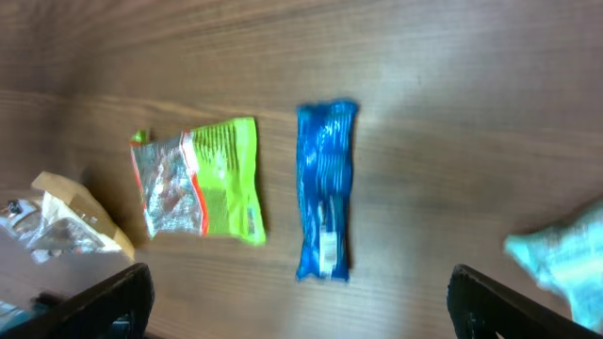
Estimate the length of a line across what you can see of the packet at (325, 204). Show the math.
Real span ~ 18.0 cm
Edges: (323, 278), (328, 102)
Span in the image = sqrt((328 - 323)**2 + (278 - 102)**2) = 176 px
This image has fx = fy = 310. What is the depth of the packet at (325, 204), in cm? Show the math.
Distance from the camera = focal length * real span / span in the image = 310 * 18.0 / 176 = 31.7 cm
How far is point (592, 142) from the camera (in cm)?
24.5
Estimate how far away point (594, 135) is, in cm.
24.4
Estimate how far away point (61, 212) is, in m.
0.395
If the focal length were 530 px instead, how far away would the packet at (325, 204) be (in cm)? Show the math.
Distance from the camera = focal length * real span / span in the image = 530 * 18.0 / 176 = 54.2 cm
